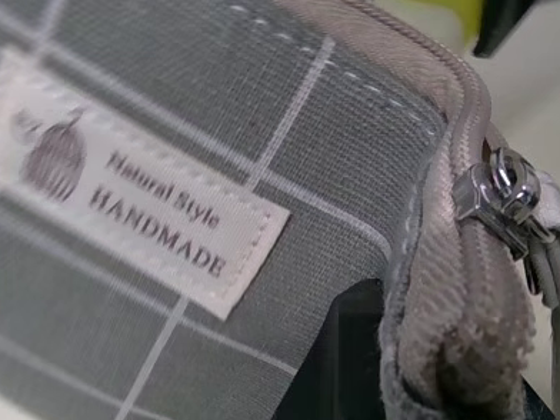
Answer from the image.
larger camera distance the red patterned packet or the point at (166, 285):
Not in view.
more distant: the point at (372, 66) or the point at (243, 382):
The point at (243, 382).
